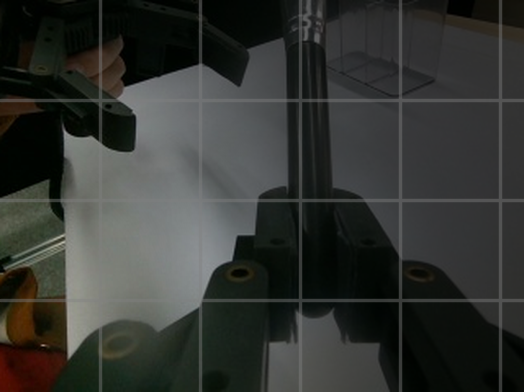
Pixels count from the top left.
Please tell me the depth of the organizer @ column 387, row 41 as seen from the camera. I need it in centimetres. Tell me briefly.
Depth: 31.8 centimetres.

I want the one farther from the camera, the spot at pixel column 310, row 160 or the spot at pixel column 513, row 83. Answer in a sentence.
The spot at pixel column 513, row 83 lies farther out.

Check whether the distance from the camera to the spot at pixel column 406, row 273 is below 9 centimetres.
yes

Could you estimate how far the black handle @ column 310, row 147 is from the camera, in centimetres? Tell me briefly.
Maybe 8.7 centimetres.

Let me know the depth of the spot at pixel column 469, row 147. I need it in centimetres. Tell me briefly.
Roughly 26.7 centimetres.

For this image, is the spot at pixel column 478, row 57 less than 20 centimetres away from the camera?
no

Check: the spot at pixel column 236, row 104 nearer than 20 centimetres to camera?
no

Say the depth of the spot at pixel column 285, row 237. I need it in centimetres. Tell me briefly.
7.7 centimetres from the camera.

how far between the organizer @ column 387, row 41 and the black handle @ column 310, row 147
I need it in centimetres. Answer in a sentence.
I get 28.4 centimetres.

